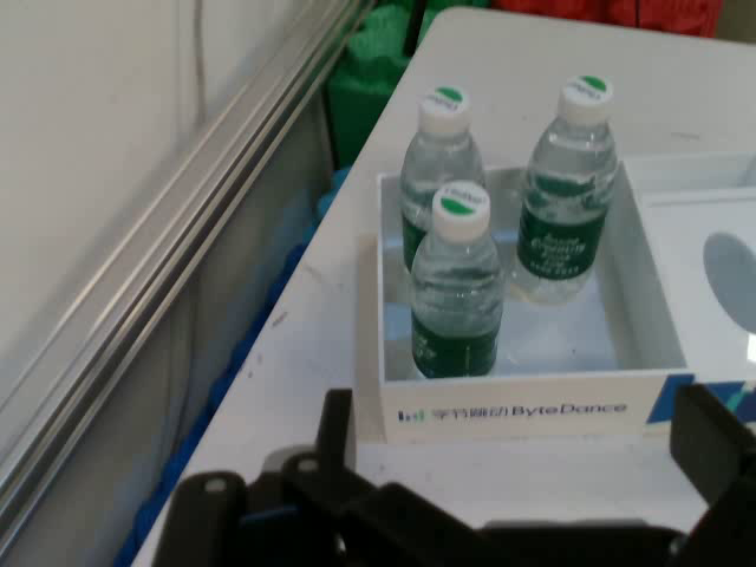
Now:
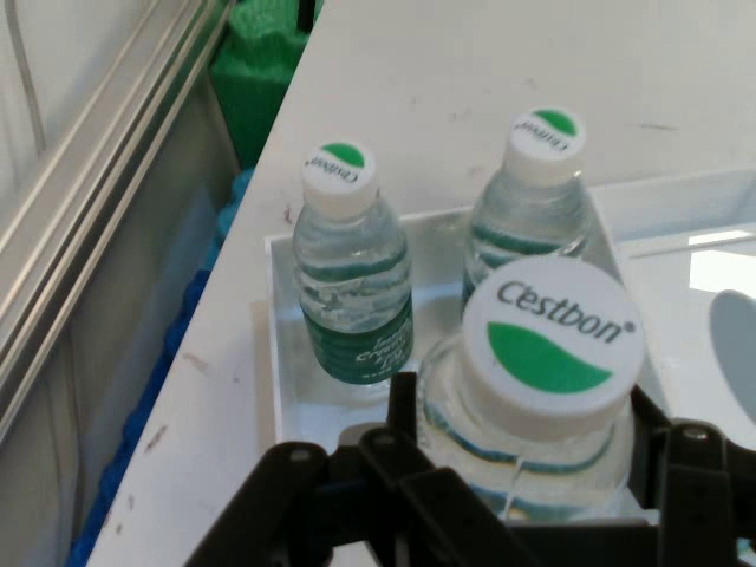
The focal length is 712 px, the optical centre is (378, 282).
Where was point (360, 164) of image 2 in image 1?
[459, 100]
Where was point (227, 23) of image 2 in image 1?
[346, 46]
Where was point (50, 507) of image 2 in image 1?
[160, 421]
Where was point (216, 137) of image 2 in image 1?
[320, 145]
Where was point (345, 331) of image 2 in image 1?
hidden
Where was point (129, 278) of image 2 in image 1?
[243, 245]
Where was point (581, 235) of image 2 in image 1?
[610, 174]
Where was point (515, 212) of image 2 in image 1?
[563, 146]
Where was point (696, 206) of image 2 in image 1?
[707, 182]
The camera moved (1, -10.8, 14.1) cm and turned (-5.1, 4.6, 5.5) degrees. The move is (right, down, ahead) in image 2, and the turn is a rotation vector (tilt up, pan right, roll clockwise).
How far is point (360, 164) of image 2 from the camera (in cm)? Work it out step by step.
Same point in image 1: (459, 100)
Lens distortion: small
Without the rotation = (459, 100) rotated by (5.1, -4.6, -5.5) degrees = (382, 27)
Shift in y = 27 - 164 = -137 px
Pixels from centre = 27 - 282 = -255 px
Depth = (focal length × move down - pixels from centre × move ahead) / shift = (712 × (-10.8) - (-255) × 14.1) / (-137) = (-7689.6 - (-3595.5)) / (-137) = -4094.1 / (-137) = 29.9 cm
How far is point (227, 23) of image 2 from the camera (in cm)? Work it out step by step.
Same point in image 1: (346, 46)
Lens distortion: small
Without the rotation = (346, 46) rotated by (5.1, -4.6, -5.5) degrees = (260, -22)
Shift in y = -22 - 23 = -45 px
Pixels from centre = -22 - 282 = -304 px
Depth = (focal length × move down - pixels from centre × move ahead) / shift = (712 × (-10.8) - (-304) × 14.1) / (-45) = (-7689.6 - (-4286.4)) / (-45) = -3403.2 / (-45) = 75.6 cm
